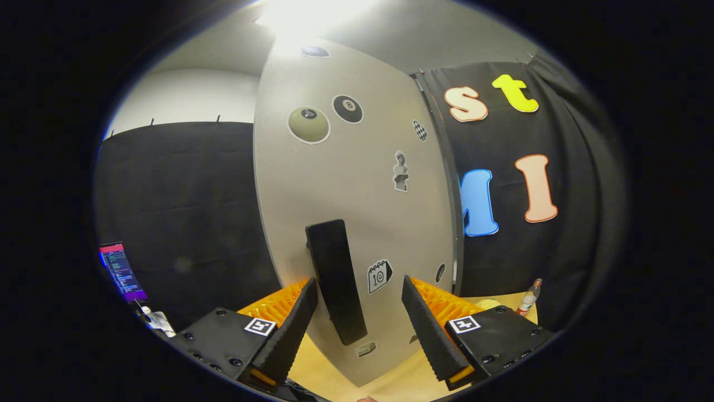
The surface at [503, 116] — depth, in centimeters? around 51.0 centimeters
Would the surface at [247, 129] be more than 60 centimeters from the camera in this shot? yep
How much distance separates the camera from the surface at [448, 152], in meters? around 0.344 meters
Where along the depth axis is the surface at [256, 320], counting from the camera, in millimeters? around 66 millimeters
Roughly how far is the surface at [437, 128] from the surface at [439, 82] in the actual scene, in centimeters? around 64.7 centimeters
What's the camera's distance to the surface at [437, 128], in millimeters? around 344 millimeters
